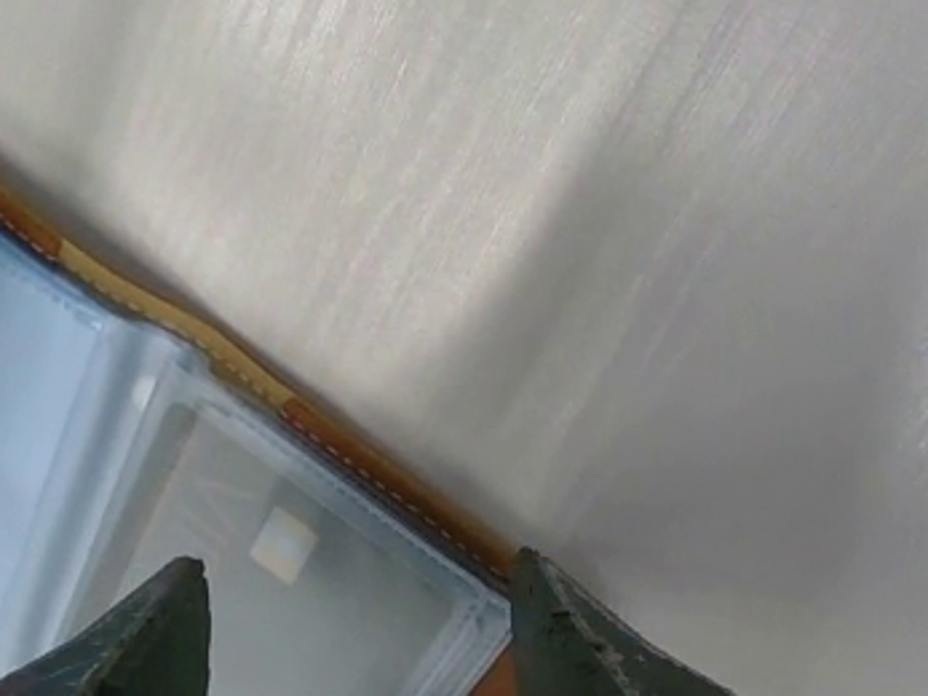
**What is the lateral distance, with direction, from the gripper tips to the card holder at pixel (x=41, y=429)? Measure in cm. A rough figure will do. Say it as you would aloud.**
Left by five centimetres

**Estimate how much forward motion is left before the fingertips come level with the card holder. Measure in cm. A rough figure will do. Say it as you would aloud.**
Three centimetres

